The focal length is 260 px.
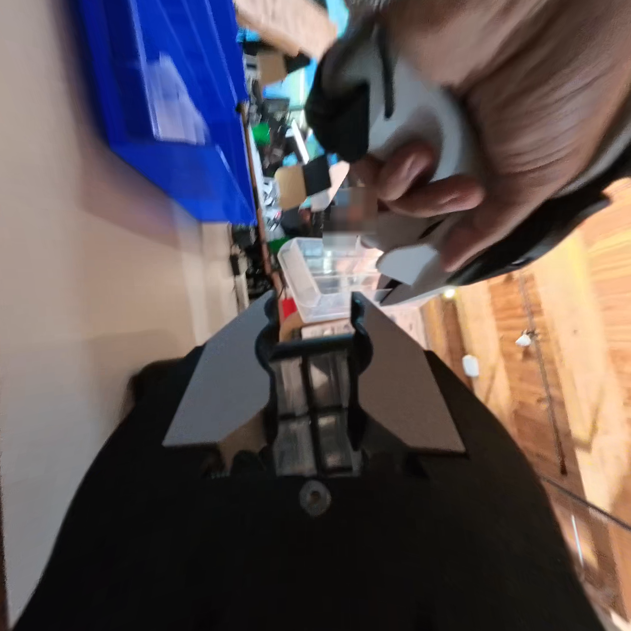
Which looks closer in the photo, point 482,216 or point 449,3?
point 449,3

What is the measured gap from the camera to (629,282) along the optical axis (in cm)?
206.0

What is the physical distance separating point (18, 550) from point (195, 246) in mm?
405

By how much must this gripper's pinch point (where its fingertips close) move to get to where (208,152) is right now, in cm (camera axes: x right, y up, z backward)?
(-10.6, 14.7, -11.0)

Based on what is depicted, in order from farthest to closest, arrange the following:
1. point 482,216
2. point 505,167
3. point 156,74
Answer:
point 156,74, point 482,216, point 505,167

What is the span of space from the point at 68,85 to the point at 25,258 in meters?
0.165

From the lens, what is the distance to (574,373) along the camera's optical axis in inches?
87.91

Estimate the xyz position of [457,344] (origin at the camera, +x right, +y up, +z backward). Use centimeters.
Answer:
(240.5, -49.7, -447.0)

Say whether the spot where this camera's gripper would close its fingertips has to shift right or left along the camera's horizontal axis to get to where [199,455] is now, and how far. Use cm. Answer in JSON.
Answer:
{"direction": "left", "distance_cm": 2.7}

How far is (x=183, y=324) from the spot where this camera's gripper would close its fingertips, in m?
0.282

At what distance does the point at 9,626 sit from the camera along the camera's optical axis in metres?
0.127

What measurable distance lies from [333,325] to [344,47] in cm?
51.1

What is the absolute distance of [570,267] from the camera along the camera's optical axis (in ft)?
7.544

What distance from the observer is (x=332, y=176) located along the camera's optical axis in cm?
205.7

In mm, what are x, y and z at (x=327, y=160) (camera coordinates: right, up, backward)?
(93, 1165, -1995)

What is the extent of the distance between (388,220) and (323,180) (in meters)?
2.108

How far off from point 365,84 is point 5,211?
20.6cm

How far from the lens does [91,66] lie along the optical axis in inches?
9.67

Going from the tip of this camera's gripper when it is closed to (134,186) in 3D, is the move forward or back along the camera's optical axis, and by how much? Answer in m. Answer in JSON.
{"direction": "forward", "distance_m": 0.138}

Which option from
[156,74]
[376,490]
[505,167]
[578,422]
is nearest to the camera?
[376,490]

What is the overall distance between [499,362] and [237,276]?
3846 millimetres

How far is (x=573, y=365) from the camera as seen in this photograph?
2238mm

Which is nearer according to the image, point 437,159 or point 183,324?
point 437,159

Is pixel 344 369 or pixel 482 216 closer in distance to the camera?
pixel 482 216

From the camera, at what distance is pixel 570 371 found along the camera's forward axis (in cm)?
224.4

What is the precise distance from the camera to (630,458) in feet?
7.156

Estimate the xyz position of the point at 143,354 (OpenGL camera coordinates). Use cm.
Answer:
(-17.1, -3.9, -26.3)
